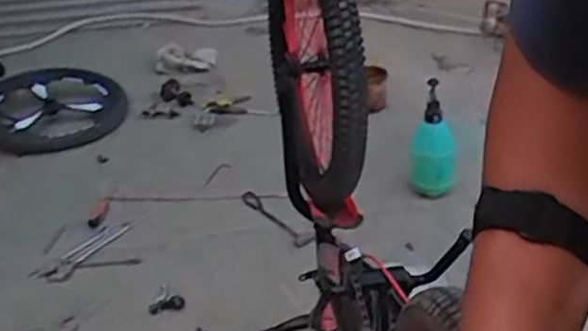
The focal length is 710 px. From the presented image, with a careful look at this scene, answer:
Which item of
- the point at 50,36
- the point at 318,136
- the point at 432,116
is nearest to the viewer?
the point at 318,136

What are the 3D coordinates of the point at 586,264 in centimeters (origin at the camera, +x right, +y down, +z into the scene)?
(15.3, 5.2, 37.7)

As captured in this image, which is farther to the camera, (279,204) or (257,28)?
(257,28)

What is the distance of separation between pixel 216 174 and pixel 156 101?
1.115ft

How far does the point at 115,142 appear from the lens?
2081 millimetres

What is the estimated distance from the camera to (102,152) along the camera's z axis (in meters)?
2.056

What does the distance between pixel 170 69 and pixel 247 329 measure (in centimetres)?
99.8

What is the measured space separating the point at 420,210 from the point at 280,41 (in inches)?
30.74

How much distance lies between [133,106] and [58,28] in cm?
70.6

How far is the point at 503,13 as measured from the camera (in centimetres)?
256.4

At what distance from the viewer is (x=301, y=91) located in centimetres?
121.2

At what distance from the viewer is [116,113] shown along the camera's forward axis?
2.117 meters

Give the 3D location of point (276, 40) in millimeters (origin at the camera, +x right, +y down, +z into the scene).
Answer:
(-32, -228, 1301)

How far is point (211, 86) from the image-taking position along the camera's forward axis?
2330 mm

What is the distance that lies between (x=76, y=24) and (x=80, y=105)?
598 mm

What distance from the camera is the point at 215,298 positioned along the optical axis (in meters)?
1.651

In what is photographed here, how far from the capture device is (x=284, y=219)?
1810 mm

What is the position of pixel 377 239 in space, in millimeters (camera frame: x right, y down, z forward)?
(206, 182, 1755)

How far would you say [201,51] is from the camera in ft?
7.951

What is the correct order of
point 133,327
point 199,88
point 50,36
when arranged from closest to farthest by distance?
point 133,327 < point 199,88 < point 50,36

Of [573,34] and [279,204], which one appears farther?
[279,204]

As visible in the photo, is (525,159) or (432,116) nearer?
(525,159)

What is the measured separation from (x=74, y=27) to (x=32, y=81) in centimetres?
52.4
